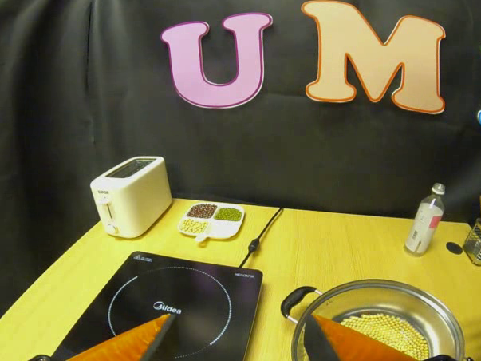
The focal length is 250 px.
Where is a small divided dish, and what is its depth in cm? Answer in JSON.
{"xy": [212, 219], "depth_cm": 65.4}
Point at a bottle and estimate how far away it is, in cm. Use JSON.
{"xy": [431, 207], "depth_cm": 43.4}
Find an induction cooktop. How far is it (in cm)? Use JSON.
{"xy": [159, 284], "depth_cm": 39.7}
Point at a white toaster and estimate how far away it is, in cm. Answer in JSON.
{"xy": [131, 188], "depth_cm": 53.9}
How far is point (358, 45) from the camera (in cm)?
41.9
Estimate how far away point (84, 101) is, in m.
0.657
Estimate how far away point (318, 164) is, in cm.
62.9
